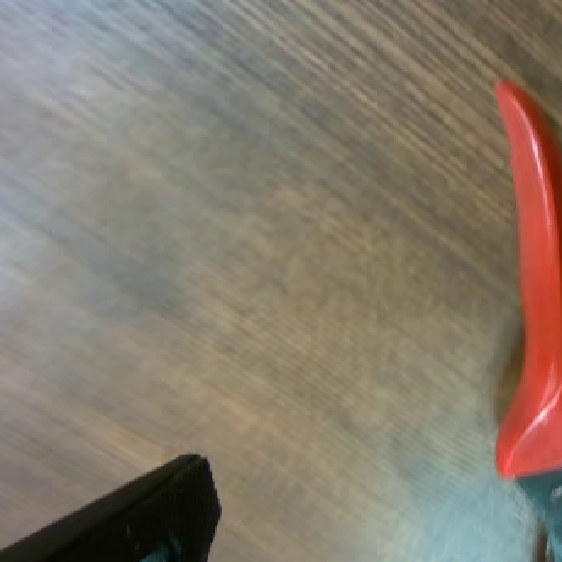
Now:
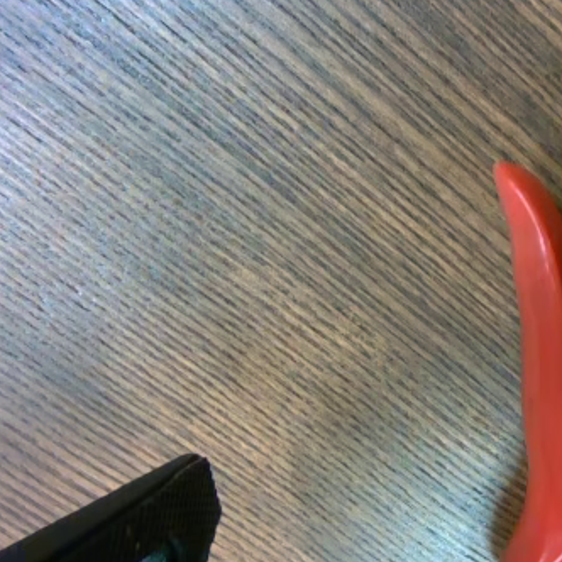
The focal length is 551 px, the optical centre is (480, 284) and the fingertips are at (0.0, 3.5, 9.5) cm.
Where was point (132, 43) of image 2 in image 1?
[192, 3]
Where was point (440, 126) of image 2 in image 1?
[442, 63]
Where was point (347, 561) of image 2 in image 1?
[380, 433]
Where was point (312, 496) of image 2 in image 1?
[349, 378]
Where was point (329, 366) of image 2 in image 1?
[358, 267]
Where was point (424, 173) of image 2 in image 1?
[430, 102]
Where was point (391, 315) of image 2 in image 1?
[408, 222]
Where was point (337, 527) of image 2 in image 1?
[370, 403]
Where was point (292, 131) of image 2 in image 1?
[323, 71]
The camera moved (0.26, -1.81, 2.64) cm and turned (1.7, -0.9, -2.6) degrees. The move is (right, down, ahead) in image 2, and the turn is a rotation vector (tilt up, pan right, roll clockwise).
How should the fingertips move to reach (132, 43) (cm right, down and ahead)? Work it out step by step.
Match in image 1: (192, 3)
Lens distortion: small
With the camera's turn undone = (192, 3) rotated by (-1.7, 0.9, 2.6) degrees = (219, 13)
Disparity in x = 219 − 132 = 87 px
Pixels from centre = 219 − 480 = -261 px
Depth = (focal length × move right − pixels from centre × move ahead) ÷ disparity = (551 × 0.26 − (-261) × 2.64) ÷ 87 = (143.26 − (-689.04)) ÷ 87 = 832.3 ÷ 87 = 9.6 cm
Right of the camera = (x − centre x) × depth ÷ focal length = (132 − 480) × 9.6 ÷ 551 = -6.1 cm
Down from the camera = (y − centre y) × depth ÷ focal length = (43 − 284) × 9.6 ÷ 551 = -4.2 cm
From the fingertips = (right, down, depth) − fingertips = (-6.1, -4.2, 9.6) − (0.0, 3.5, 9.5) = (-6.1, -7.7, 0.1) cm
Would closing now pinch that exact spot? no
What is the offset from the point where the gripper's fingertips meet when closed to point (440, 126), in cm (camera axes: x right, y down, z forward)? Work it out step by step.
Match in image 1: (442, 63)
Lens distortion: small
With the camera's turn undone = (442, 63) rotated by (-1.7, 0.9, 2.6) degrees = (461, 81)
Disparity in y = 81 − 126 = -45 px
Pixels from centre = 81 − 284 = -203 px
Depth = (focal length × move down − pixels from centre × move ahead) ÷ disparity = (551 × (-1.81) − (-203) × 2.64) ÷ (-45) = (-997.31 − (-535.92)) ÷ (-45) = -461.39 ÷ (-45) = 10.3 cm
Right of the camera = (x − centre x) × depth ÷ focal length = (440 − 480) × 10.3 ÷ 551 = -0.7 cm
Down from the camera = (y − centre y) × depth ÷ focal length = (126 − 284) × 10.3 ÷ 551 = -3.0 cm
From the fingertips = (right, down, depth) − fingertips = (-0.7, -3.0, 10.3) − (0.0, 3.5, 9.5) = (-0.7, -6.5, 0.8) cm
Would closing now pinch that exact spot? no
